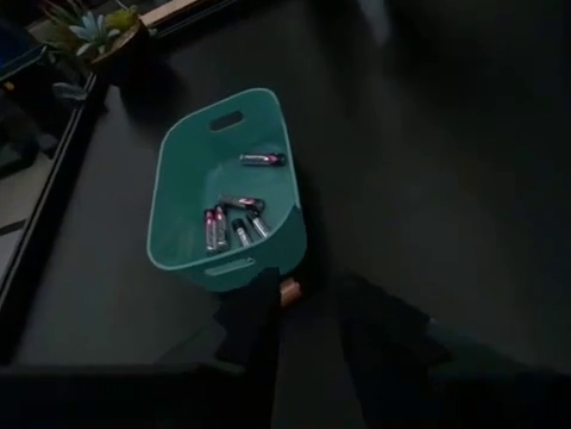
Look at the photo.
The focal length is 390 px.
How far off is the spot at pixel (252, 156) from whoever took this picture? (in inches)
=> 13.7
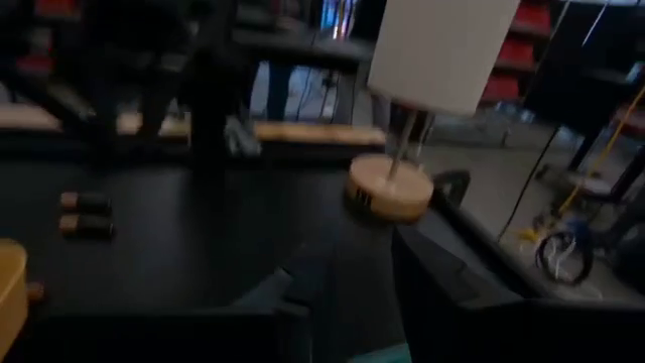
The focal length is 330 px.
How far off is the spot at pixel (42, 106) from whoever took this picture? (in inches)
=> 16.4
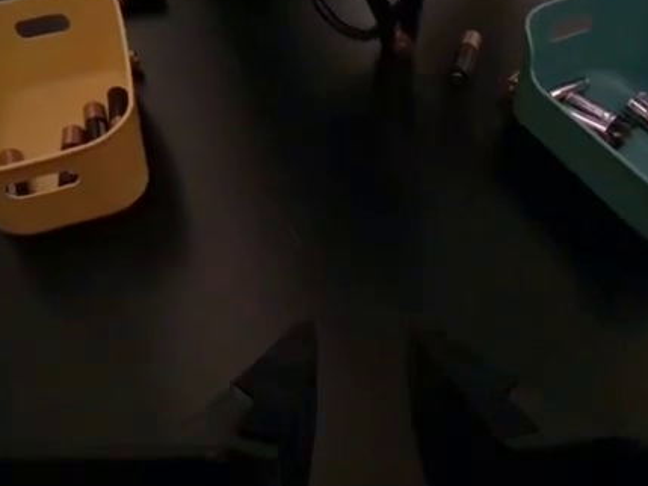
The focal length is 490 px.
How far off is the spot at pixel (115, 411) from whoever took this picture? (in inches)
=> 8.4
